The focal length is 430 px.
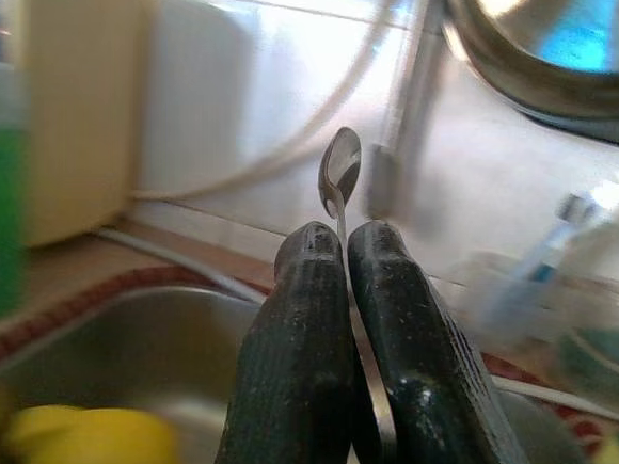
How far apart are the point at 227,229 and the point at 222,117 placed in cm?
12.5

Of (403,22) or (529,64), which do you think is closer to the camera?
(529,64)

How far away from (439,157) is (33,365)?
1.240 ft

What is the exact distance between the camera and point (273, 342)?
2.40 inches

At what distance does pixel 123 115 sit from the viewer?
43.2cm

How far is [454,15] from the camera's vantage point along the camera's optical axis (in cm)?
37.2

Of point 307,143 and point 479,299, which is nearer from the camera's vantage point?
point 479,299

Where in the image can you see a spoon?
(339, 176)

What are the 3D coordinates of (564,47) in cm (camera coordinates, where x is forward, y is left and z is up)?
(31.9, -19.0, 13.8)

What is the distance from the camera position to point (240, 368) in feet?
0.204

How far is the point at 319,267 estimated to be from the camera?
0.075m

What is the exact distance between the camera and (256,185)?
472mm

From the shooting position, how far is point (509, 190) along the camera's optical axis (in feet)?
1.365

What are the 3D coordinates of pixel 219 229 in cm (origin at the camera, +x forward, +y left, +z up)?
(49.5, 10.4, 0.3)

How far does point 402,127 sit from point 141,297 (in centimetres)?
28.8

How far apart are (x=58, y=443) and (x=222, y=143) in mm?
307

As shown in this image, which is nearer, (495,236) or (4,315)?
(4,315)

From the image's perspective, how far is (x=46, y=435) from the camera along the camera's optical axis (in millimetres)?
285
